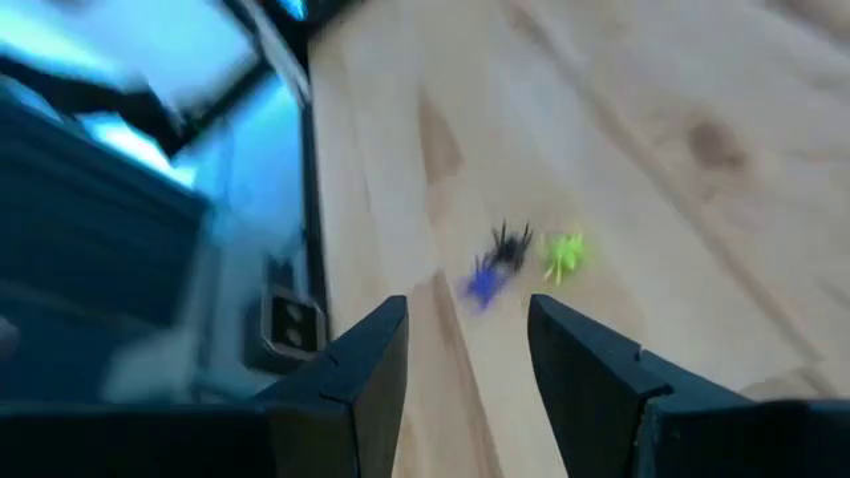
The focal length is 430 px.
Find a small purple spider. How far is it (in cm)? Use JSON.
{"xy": [488, 279], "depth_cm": 24.9}
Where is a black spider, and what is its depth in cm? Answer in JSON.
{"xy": [506, 254], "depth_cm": 24.9}
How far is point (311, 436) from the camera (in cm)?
4.4
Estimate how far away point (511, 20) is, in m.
0.345
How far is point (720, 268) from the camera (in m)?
0.184
